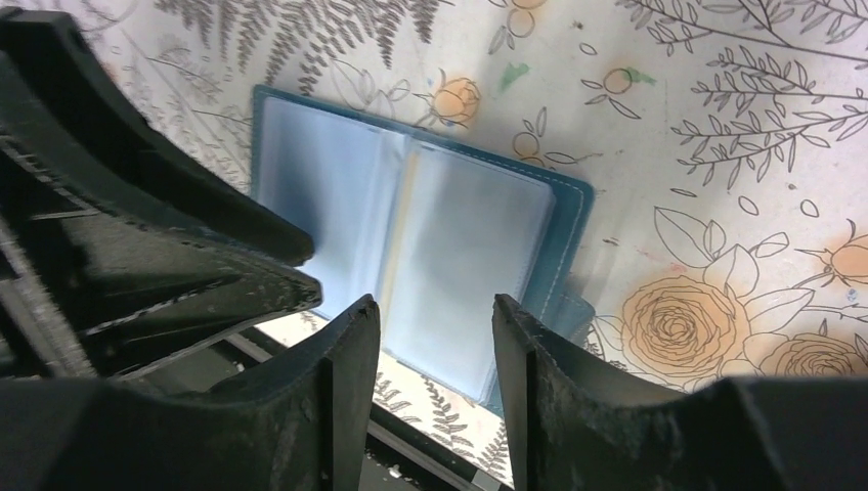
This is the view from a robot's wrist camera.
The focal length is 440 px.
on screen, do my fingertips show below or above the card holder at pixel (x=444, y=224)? Below.
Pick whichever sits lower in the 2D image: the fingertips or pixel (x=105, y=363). Pixel (x=105, y=363).
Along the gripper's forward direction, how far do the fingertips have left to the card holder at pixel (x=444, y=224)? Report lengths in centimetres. Approx. 4.5 centimetres.
